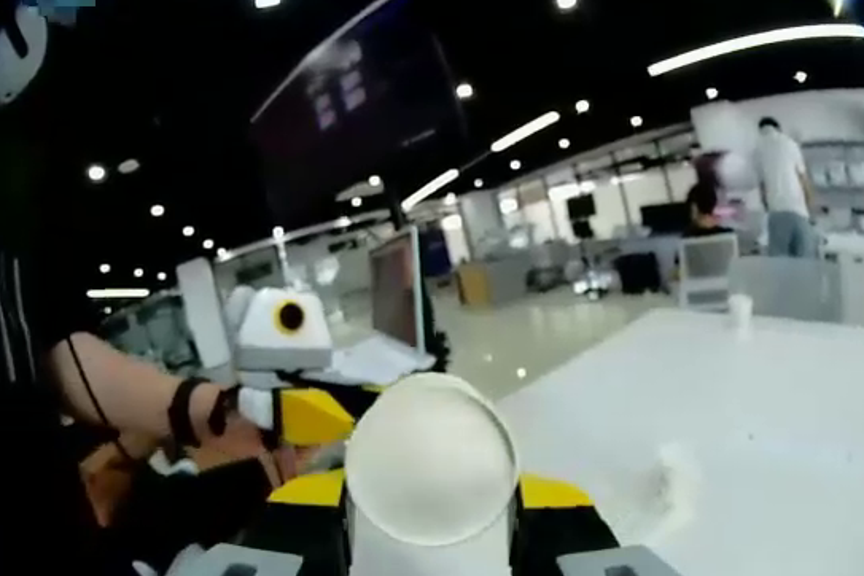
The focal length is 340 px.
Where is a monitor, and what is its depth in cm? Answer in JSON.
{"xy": [398, 304], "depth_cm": 69.3}
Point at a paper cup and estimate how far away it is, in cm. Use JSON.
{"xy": [433, 468], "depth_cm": 9.3}
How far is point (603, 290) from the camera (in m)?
4.28
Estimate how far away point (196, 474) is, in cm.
79.1
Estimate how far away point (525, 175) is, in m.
4.95
